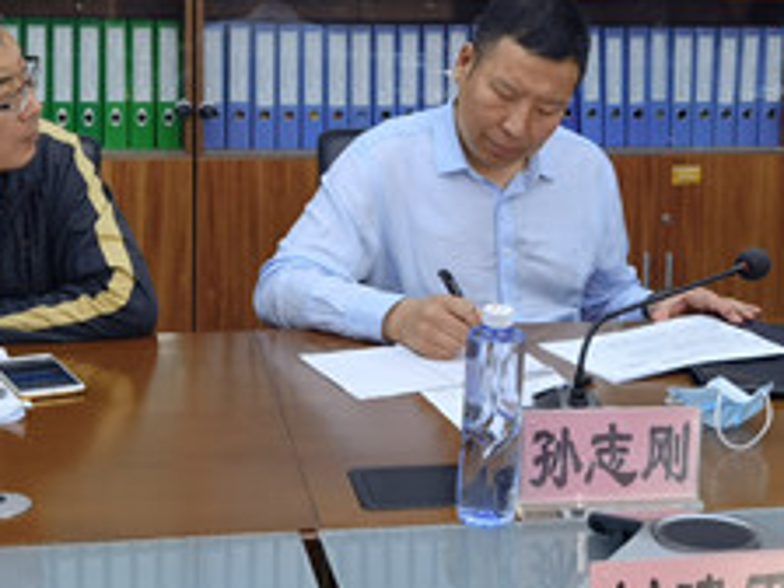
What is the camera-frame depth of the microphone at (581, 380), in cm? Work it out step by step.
Opposite edges: (536, 404), (753, 248)
Real size across the line of sight: about 33.9 cm
Apparent size = sqrt((753 - 536)^2 + (404 - 248)^2) = 267 px
Focal length: about 1640 px
Depth = focal length * real size / apparent size = 1640 * 33.9 / 267 = 208.2 cm
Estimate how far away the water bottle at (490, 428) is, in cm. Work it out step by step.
Opposite edges: (498, 304), (484, 527)
Real size across the line of sight: about 23.3 cm
Apparent size = sqrt((498 - 484)^2 + (527 - 304)^2) = 223 px
Depth = focal length * real size / apparent size = 1640 * 23.3 / 223 = 171.4 cm
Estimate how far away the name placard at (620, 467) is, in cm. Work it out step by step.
Opposite edges: (519, 462), (702, 462)
Real size across the line of sight: about 19.6 cm
Apparent size = 702 - 519 = 183 px
Depth = focal length * real size / apparent size = 1640 * 19.6 / 183 = 175.7 cm
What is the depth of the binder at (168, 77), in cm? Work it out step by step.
Opposite edges: (169, 21), (169, 150)
Real size across the line of sight: about 33.2 cm
Apparent size = 150 - 21 = 129 px
Depth = focal length * real size / apparent size = 1640 * 33.2 / 129 = 422.1 cm
